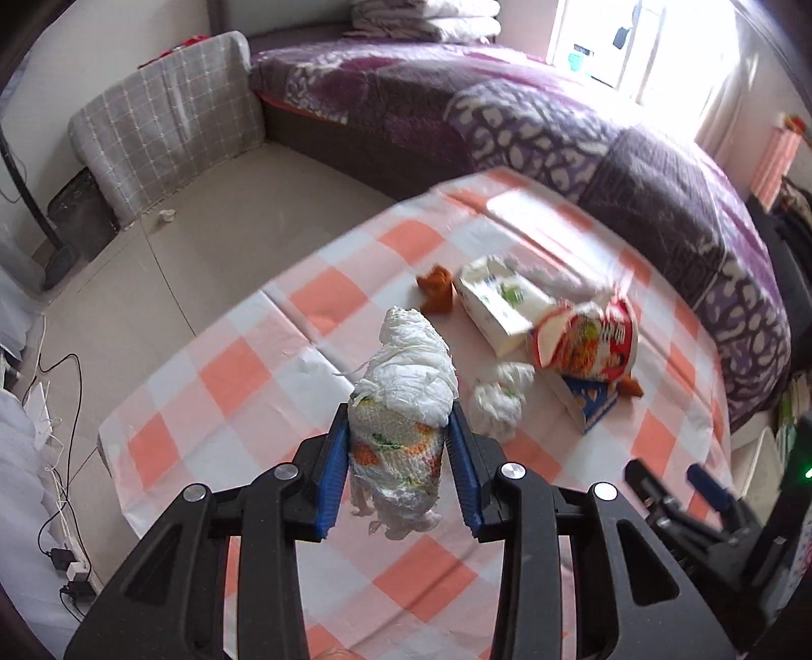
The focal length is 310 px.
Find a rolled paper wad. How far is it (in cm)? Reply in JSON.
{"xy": [406, 400], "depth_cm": 10.4}
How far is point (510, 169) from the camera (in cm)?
43.9
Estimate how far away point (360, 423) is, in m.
0.107
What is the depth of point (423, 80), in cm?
47.7
